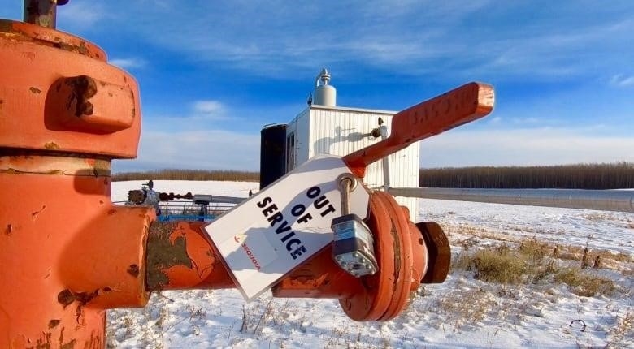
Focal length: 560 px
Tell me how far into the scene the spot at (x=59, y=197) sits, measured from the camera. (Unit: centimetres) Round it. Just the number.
48
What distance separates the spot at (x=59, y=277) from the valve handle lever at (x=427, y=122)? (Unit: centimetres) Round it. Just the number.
34
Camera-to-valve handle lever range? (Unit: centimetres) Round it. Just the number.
49
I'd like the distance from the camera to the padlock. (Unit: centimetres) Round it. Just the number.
46
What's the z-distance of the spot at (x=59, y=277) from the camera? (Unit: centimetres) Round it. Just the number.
48
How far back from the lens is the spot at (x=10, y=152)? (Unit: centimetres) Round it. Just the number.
45
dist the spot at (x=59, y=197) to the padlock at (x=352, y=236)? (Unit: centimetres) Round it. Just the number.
25
